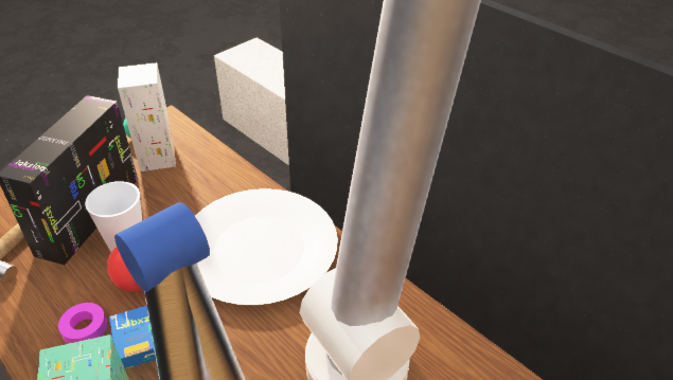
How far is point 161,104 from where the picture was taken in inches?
42.09

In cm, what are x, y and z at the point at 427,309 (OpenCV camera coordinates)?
(13.5, 17.8, 91.9)

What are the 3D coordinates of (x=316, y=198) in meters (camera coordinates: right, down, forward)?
(-0.056, 0.023, 1.706)

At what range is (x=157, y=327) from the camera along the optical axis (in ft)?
1.687

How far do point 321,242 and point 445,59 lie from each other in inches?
20.84

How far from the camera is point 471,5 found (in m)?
0.504

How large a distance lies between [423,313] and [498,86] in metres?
0.420

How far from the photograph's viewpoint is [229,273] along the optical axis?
0.964 metres

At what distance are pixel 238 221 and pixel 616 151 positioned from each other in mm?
617

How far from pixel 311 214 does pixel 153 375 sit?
361mm

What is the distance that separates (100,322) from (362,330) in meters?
0.398

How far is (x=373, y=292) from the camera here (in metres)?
0.691

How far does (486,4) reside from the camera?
1.002 m

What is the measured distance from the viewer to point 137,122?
108.1 centimetres

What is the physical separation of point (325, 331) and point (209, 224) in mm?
363

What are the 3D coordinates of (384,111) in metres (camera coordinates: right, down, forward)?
(0.044, -0.072, 0.563)

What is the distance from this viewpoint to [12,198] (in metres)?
0.903

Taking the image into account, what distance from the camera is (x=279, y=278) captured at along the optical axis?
3.135 ft
